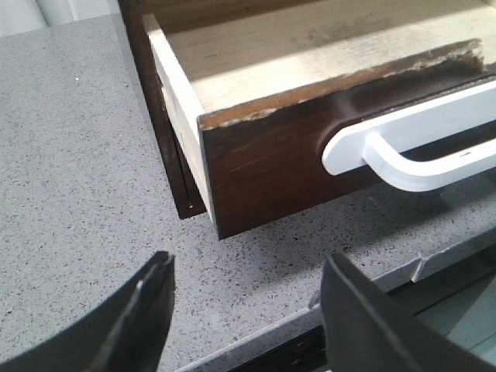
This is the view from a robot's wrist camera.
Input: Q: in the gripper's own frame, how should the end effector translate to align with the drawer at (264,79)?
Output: Right: 1.6 centimeters, up: 3.3 centimeters
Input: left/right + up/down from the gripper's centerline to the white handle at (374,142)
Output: Right: 6.3 centimeters, up: 1.9 centimeters
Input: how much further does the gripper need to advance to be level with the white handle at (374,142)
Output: 8.1 centimeters
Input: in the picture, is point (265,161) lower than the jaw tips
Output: No
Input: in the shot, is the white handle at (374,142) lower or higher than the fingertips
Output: Higher
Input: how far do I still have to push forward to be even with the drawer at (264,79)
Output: 21.2 centimeters
